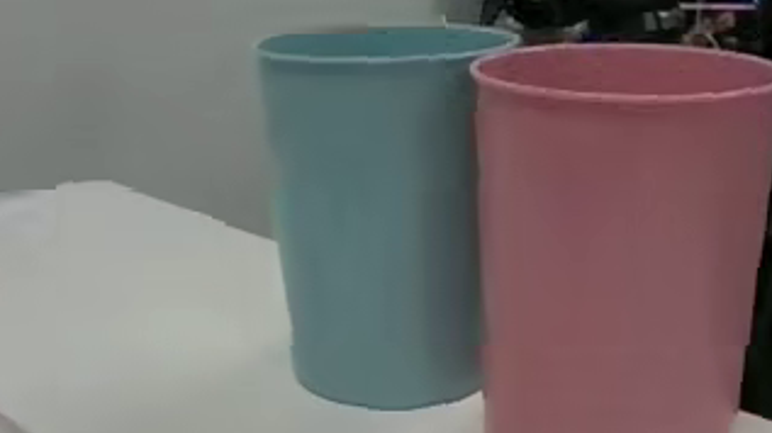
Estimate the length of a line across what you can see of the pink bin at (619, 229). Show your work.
Physical size ≈ 14.1 cm
Edges: (483, 272), (756, 272)
Size in pixels = 756 - 483 = 273 px
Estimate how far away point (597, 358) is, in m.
0.482
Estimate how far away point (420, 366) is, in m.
0.609
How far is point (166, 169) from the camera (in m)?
1.743
